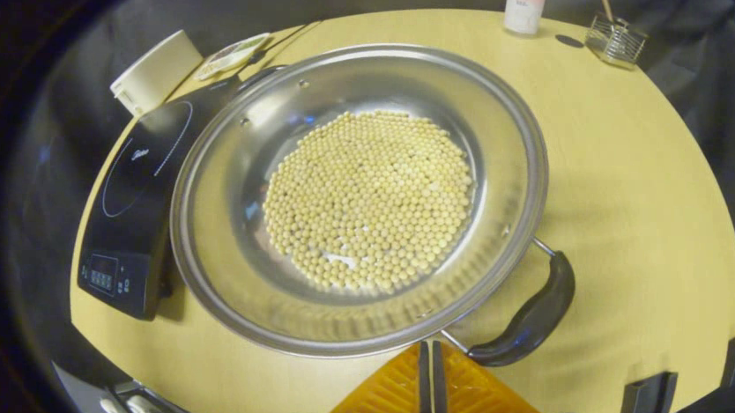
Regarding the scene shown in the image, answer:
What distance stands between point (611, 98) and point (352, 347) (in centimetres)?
44.5

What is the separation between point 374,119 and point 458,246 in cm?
17.7

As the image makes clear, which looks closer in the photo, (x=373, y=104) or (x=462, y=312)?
(x=462, y=312)

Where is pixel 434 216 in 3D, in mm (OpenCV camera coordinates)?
(53, 9, 222)

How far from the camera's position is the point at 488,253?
0.509 ft

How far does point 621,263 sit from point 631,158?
0.150 metres

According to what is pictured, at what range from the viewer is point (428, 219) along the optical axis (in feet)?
0.729

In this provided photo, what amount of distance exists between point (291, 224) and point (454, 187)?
0.488 feet

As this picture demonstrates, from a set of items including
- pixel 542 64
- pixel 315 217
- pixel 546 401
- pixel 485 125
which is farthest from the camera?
pixel 542 64

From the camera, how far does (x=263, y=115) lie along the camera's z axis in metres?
0.266

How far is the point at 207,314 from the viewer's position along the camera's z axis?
9.08 inches

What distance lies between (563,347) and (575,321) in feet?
0.081

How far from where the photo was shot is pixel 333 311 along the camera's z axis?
0.617 ft

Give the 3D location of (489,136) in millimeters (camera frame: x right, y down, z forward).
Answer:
(95, -67, 207)

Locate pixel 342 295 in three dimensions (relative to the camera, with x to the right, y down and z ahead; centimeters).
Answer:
(-2.1, 7.6, 20.6)

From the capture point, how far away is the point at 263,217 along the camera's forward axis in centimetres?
26.0

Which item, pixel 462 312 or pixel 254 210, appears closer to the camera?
pixel 462 312

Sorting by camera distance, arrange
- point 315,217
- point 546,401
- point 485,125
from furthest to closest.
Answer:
point 315,217, point 485,125, point 546,401

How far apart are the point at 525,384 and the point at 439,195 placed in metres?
0.185

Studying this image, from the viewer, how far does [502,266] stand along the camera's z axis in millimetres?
133

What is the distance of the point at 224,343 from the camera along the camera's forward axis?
0.698ft

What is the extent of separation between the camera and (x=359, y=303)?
0.197 metres
